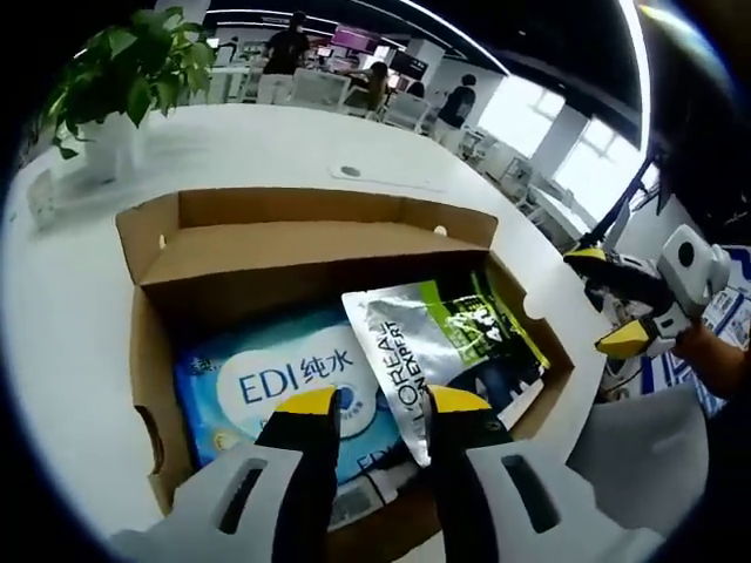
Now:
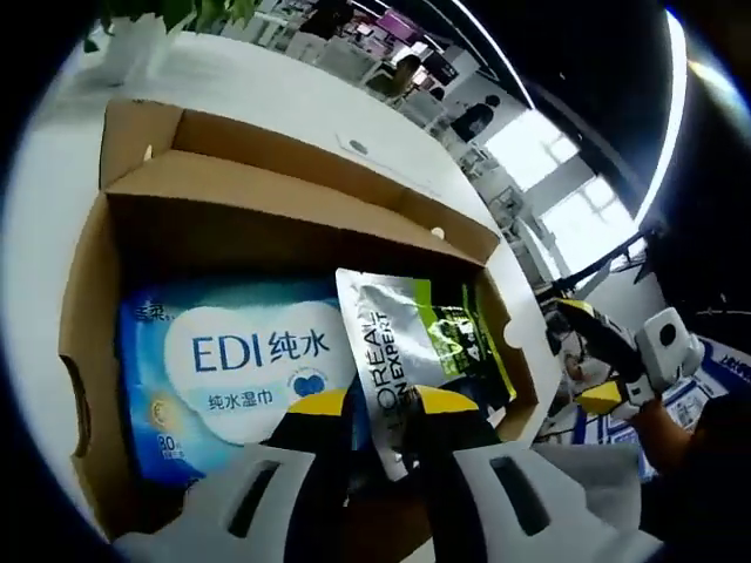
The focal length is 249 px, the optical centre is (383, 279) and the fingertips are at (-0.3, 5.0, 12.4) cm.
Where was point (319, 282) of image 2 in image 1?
[335, 307]
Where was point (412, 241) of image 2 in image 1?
[408, 250]
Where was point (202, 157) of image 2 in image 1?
[208, 229]
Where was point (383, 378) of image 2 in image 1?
[401, 377]
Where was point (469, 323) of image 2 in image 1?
[485, 307]
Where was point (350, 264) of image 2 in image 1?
[356, 286]
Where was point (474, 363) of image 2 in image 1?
[496, 344]
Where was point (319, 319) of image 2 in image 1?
[340, 339]
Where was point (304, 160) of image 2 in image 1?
[299, 203]
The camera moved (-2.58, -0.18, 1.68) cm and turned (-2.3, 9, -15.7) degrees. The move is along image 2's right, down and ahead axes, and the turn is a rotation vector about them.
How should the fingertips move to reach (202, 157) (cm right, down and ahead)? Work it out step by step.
Match in image 1: (208, 229)
Lens distortion: too large to triangulate
Depth by eye ≈ 14.9 cm
Right of the camera ≈ -15.4 cm
Down from the camera ≈ -10.3 cm
From the fingertips = (right, down, depth) − fingertips = (-15.4, -10.3, 14.9) − (-0.3, 5.0, 12.4) = (-15.1, -15.3, 2.5) cm
Would closing now pinch that exact spot? no
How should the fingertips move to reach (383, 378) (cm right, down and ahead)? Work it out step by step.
Match in image 1: (401, 377)
Lens distortion: small
Without the rotation = (401, 377) rotated by (2.3, -9, 15.7) degrees = (337, 362)
Disparity in x = 337 − 383 = -46 px
Pixels from centre = 337 − 383 = -46 px
Depth = (focal length × move right − pixels from centre × move ahead) / disparity = (249 × (-2.58) − (-46) × 1.68) / (-46) = (-642.42 − (-77.28)) / (-46) = -565.14 / (-46) = 12.3 cm
Right of the camera ≈ 0.0 cm
Down from the camera ≈ 5.2 cm
From the fingertips = (right, down, depth) − fingertips = (0.0, 5.2, 12.3) − (-0.3, 5.0, 12.4) = (0.3, 0.2, -0.1) cm
Would closing now pinch that exact spot? yes
